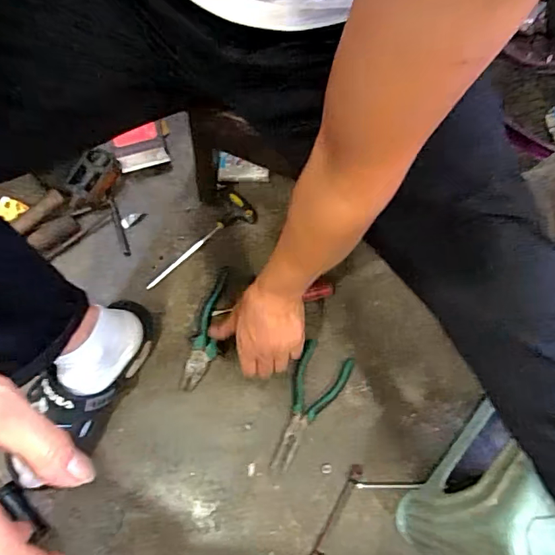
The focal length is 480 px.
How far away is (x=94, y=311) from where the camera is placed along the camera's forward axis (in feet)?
1.987

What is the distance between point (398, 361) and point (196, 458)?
0.327m

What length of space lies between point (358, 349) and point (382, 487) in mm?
196

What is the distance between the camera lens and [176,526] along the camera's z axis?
65.7 cm

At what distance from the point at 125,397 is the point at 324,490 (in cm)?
31.1

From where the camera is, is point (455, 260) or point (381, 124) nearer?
point (381, 124)

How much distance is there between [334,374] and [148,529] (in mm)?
332

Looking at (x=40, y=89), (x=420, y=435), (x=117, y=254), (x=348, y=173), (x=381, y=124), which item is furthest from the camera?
(x=117, y=254)

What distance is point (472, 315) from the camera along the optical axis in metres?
0.453

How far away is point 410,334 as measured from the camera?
735 millimetres

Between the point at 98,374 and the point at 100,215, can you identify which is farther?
the point at 100,215

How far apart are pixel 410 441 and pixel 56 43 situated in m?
0.639

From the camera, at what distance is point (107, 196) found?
80.4 centimetres

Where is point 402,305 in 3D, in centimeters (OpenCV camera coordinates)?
(19.6, 4.3, 74.6)

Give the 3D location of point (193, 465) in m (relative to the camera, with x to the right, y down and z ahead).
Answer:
(-0.118, 0.263, 0.675)

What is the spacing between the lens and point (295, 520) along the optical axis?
65.4 centimetres

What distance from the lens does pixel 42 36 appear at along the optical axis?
38.7 cm

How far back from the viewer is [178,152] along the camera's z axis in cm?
82.9

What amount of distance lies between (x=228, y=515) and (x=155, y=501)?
104mm

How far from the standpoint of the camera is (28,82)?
387mm

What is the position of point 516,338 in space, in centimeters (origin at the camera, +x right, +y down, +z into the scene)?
(21.0, 5.4, 41.9)

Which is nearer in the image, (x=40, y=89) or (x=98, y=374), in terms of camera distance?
(x=40, y=89)

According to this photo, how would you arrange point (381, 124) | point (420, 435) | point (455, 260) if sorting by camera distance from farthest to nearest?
point (420, 435) → point (455, 260) → point (381, 124)
